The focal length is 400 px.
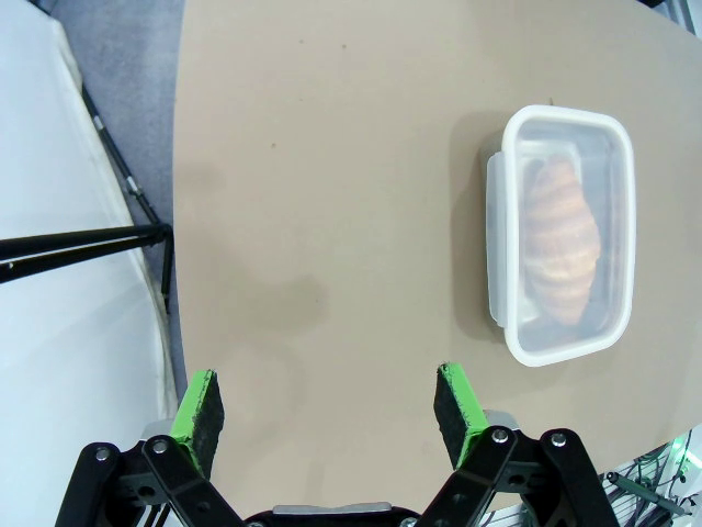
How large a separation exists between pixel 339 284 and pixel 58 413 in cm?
63.7

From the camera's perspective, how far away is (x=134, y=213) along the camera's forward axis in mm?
1023

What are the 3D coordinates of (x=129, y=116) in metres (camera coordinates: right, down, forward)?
(-0.640, -0.440, 0.972)

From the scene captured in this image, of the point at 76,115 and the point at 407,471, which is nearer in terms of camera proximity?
the point at 407,471

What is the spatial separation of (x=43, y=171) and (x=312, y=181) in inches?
32.04

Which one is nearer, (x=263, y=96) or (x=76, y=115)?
(x=263, y=96)

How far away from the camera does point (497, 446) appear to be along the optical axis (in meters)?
0.091

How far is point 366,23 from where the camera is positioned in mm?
276

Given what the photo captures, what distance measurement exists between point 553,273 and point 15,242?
62.0 centimetres

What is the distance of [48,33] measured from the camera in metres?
0.809

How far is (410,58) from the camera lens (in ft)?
0.935

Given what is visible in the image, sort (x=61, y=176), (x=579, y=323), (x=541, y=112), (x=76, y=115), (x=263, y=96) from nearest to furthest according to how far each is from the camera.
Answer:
(x=541, y=112), (x=263, y=96), (x=579, y=323), (x=61, y=176), (x=76, y=115)

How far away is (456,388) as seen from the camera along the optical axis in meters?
0.120

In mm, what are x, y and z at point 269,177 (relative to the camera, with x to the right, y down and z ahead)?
(-61, -68, 285)

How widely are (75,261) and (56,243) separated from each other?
0.063m

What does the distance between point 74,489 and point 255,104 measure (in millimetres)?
270

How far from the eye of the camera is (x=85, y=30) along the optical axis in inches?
35.02

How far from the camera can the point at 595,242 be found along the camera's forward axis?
333 mm

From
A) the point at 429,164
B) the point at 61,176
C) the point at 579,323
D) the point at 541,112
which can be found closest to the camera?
the point at 541,112

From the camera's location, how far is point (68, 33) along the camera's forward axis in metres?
0.881

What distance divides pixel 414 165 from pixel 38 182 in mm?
845

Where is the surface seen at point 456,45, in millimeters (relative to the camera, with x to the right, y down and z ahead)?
(88, -186, 288)

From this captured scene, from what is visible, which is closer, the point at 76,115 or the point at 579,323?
the point at 579,323
